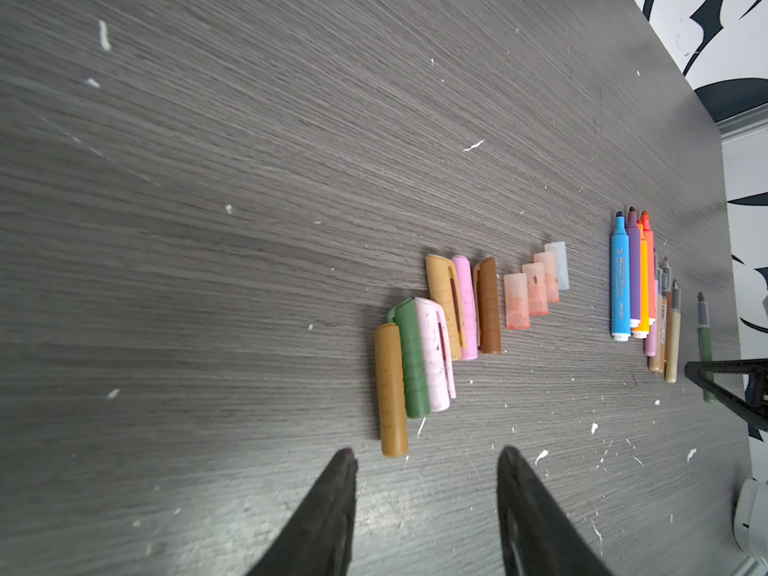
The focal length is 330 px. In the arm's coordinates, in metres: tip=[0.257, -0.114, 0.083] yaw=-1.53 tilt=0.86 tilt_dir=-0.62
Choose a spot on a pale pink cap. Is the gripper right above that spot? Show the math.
Pale pink cap: pixel (435, 351)
Where the gripper would land: (328, 422)
Offset right in the image ~ 0.052 m
Offset up in the image ~ 0.030 m
Image right, in the arm's axes = (cos(yaw), sin(yaw)) = (cos(-1.53), sin(-1.53)) = (0.041, -0.999)
Image up, in the arm's axes = (-sin(yaw), cos(yaw)) = (0.999, 0.041)
Move = offset right * image right + offset up * image up = 0.052 * (0.041, -0.999) + 0.030 * (0.999, 0.041) = (0.032, -0.051) m
Target = tip + move = (0.257, -0.114) + (0.032, -0.051) = (0.289, -0.165) m
Length of the move = sqrt(0.032**2 + (-0.051)**2) = 0.060 m
Lined up (within 0.02 m)? 0.060 >= 0.02, so no
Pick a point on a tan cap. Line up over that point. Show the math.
Tan cap: pixel (443, 300)
Where the gripper would land: (328, 422)
Offset right in the image ~ 0.059 m
Offset up in the image ~ 0.057 m
Image right, in the arm's axes = (cos(yaw), sin(yaw)) = (cos(-1.53), sin(-1.53)) = (0.041, -0.999)
Image up, in the arm's axes = (-sin(yaw), cos(yaw)) = (0.999, 0.041)
Move = offset right * image right + offset up * image up = 0.059 * (0.041, -0.999) + 0.057 * (0.999, 0.041) = (0.059, -0.057) m
Target = tip + move = (0.257, -0.114) + (0.059, -0.057) = (0.316, -0.171) m
Length of the move = sqrt(0.059**2 + (-0.057)**2) = 0.082 m
Lined up before the move (within 0.02 m)? 0.082 >= 0.02, so no
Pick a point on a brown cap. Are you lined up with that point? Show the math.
Brown cap: pixel (487, 305)
Where the gripper would land: (328, 422)
Offset right in the image ~ 0.095 m
Offset up in the image ~ 0.056 m
Image right, in the arm's axes = (cos(yaw), sin(yaw)) = (cos(-1.53), sin(-1.53)) = (0.041, -0.999)
Image up, in the arm's axes = (-sin(yaw), cos(yaw)) = (0.999, 0.041)
Move = offset right * image right + offset up * image up = 0.095 * (0.041, -0.999) + 0.056 * (0.999, 0.041) = (0.060, -0.093) m
Target = tip + move = (0.257, -0.114) + (0.060, -0.093) = (0.317, -0.207) m
Length of the move = sqrt(0.060**2 + (-0.093)**2) = 0.111 m
Lined up (within 0.02 m)? 0.111 >= 0.02, so no
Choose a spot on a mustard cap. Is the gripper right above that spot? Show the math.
Mustard cap: pixel (391, 392)
Where the gripper would land: (328, 422)
Offset right in the image ~ 0.026 m
Offset up in the image ~ 0.012 m
Image right, in the arm's axes = (cos(yaw), sin(yaw)) = (cos(-1.53), sin(-1.53)) = (0.041, -0.999)
Image up, in the arm's axes = (-sin(yaw), cos(yaw)) = (0.999, 0.041)
Move = offset right * image right + offset up * image up = 0.026 * (0.041, -0.999) + 0.012 * (0.999, 0.041) = (0.013, -0.025) m
Target = tip + move = (0.257, -0.114) + (0.013, -0.025) = (0.270, -0.139) m
Length of the move = sqrt(0.013**2 + (-0.025)**2) = 0.028 m
Lined up (within 0.02 m)? 0.028 >= 0.02, so no
